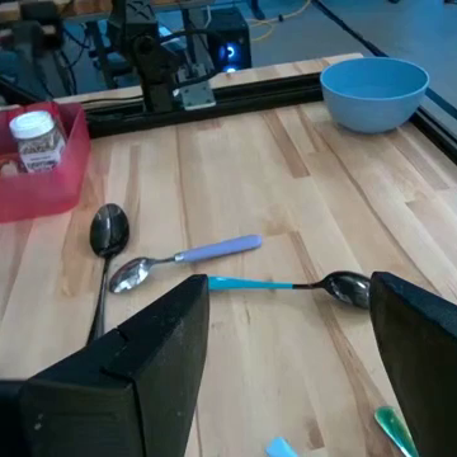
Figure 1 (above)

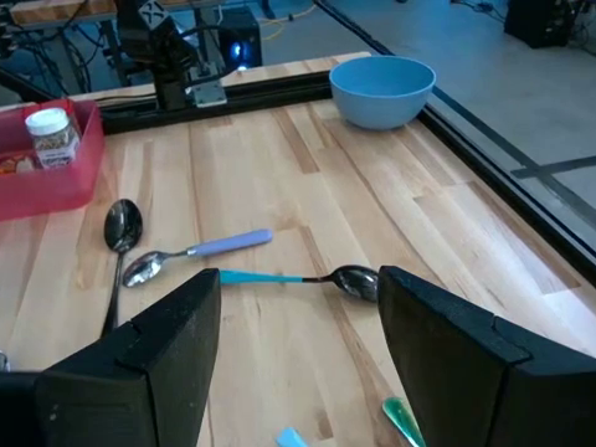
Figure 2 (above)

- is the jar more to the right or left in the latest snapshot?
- left
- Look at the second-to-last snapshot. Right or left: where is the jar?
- left
